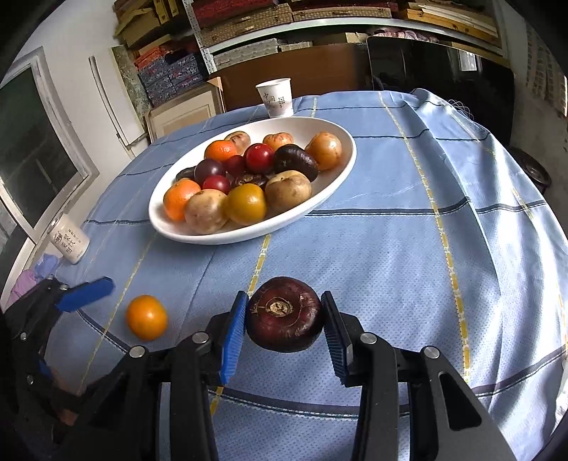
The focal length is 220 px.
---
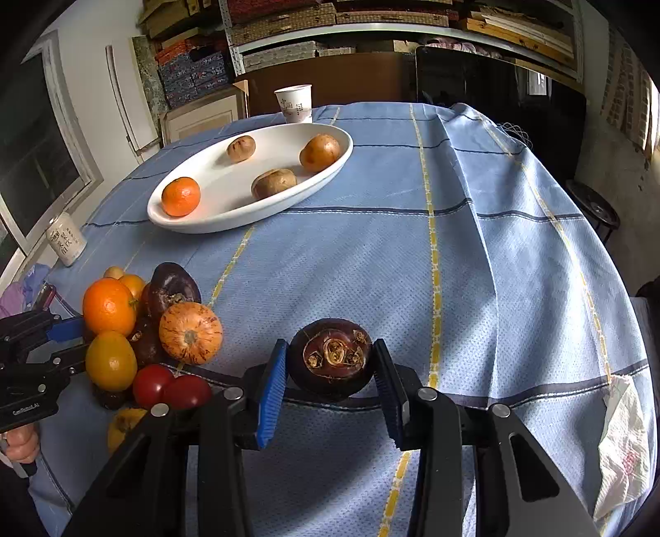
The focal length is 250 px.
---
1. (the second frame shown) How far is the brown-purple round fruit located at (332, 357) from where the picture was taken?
10.7 cm
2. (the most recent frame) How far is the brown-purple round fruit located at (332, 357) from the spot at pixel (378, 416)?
4.2 cm
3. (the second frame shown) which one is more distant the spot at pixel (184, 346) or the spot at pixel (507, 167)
the spot at pixel (507, 167)
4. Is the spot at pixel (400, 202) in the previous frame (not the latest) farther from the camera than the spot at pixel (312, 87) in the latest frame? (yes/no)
no
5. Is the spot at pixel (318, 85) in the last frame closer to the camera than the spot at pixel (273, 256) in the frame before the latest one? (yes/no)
no
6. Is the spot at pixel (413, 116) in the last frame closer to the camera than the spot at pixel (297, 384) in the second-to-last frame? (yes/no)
no
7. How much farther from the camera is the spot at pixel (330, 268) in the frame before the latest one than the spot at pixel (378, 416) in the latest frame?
5.2 cm
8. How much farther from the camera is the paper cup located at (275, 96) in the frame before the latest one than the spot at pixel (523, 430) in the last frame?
31.9 cm
